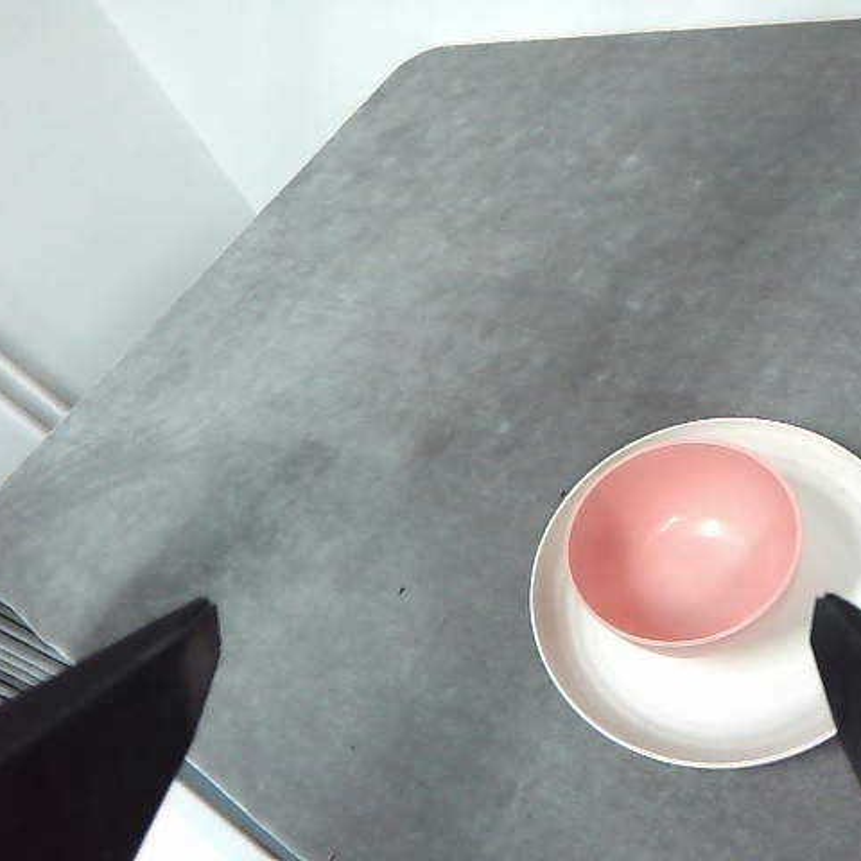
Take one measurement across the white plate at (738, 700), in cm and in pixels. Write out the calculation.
Actual size: about 20.0 cm
Edges: (605, 734), (834, 444)
Size in the image = sqrt((834 - 605)^2 + (734 - 444)^2) = 370 px
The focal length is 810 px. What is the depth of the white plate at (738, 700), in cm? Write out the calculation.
Distance from the camera = focal length * actual size / size in the image = 810 * 20.0 / 370 = 43.8 cm
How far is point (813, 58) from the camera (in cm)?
70.8
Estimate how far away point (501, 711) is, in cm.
45.3
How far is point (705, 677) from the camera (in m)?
0.420
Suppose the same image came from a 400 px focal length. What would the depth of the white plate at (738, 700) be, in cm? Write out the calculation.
Distance from the camera = focal length * actual size / size in the image = 400 * 20.0 / 370 = 21.6 cm
